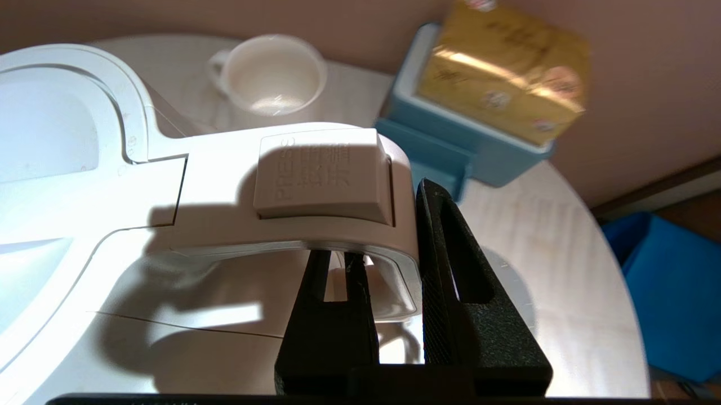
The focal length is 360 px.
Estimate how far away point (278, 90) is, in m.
0.386
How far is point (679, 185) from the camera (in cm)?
58.9
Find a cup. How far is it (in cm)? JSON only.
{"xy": [268, 73], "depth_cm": 36.8}
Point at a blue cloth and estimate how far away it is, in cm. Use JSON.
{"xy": [669, 257], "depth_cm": 58.3}
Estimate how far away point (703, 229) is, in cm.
61.2
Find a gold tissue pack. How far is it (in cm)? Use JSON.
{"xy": [507, 72], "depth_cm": 29.3}
